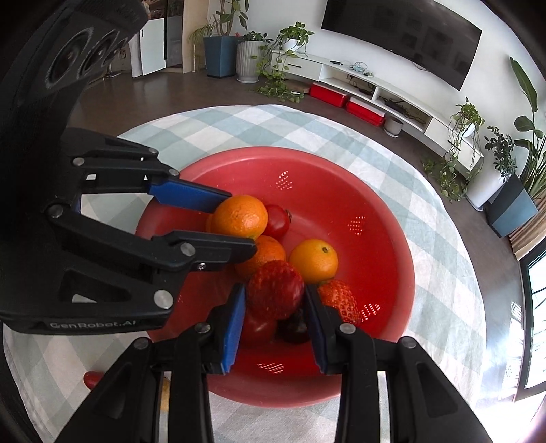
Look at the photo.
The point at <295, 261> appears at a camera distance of 15 centimeters.
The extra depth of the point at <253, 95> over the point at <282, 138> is 125 centimeters.
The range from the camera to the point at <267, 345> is 13 centimeters.
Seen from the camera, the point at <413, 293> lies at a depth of 12 centimeters.
